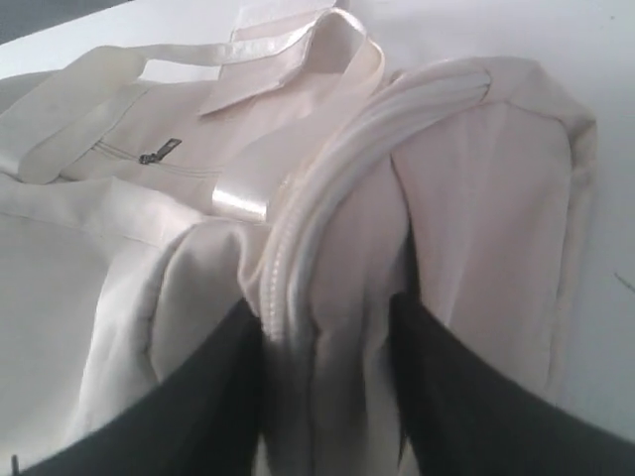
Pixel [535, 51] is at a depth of 301 mm.
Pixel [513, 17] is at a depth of 314 mm.
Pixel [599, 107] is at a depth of 272 mm.
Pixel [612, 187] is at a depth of 259 mm.
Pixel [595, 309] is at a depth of 247 mm.
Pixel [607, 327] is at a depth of 243 mm.
